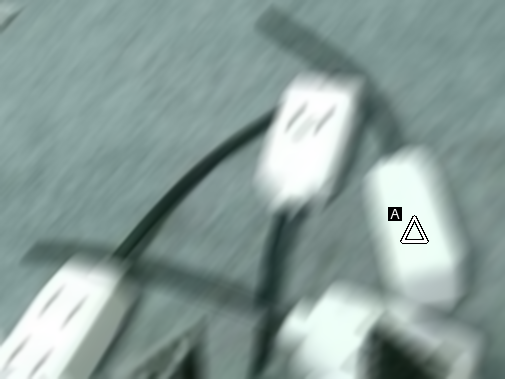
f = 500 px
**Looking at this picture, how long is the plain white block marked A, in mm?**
54

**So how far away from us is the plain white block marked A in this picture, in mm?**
157

